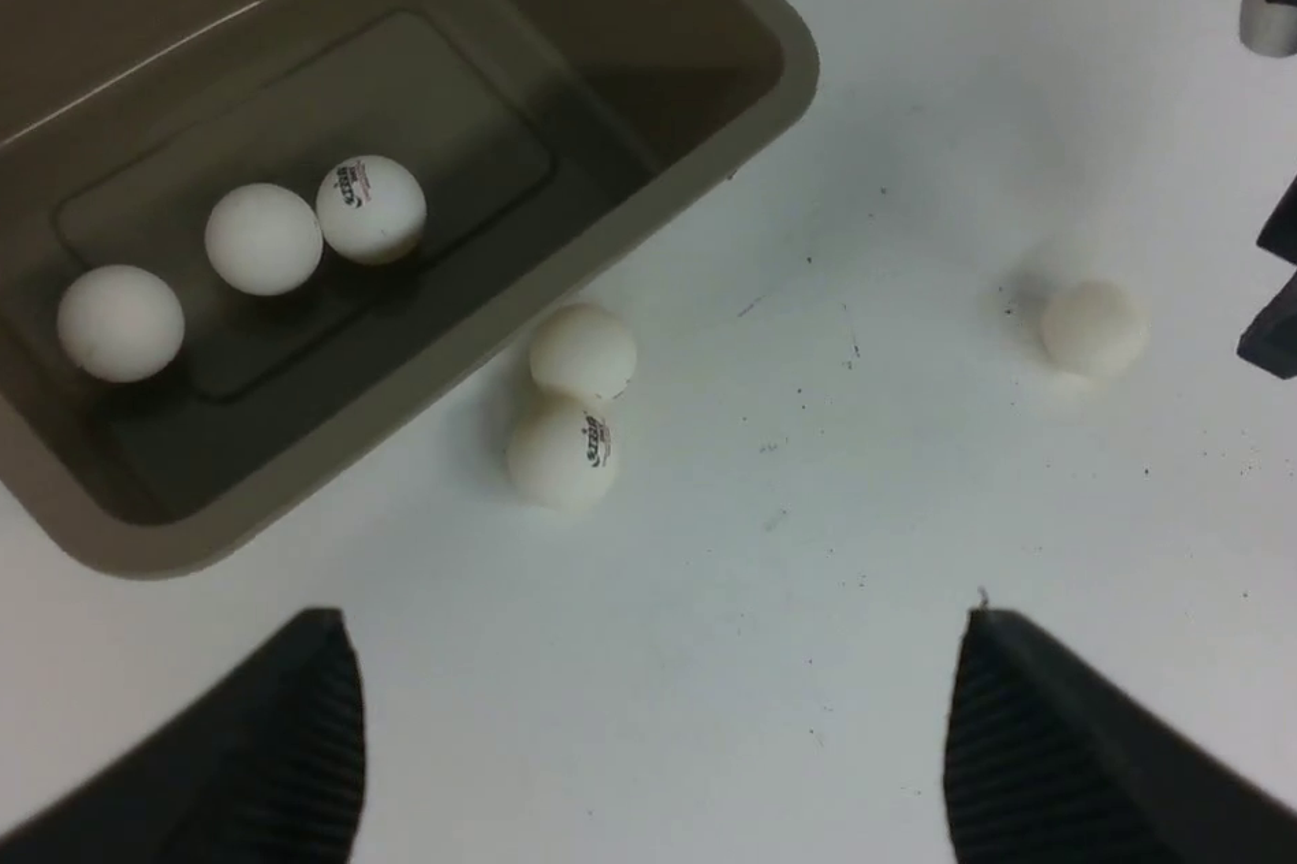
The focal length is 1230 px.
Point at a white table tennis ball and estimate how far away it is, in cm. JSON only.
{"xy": [119, 315], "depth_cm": 41.3}
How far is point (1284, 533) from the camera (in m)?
0.535
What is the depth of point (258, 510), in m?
0.351
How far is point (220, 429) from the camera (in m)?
0.443
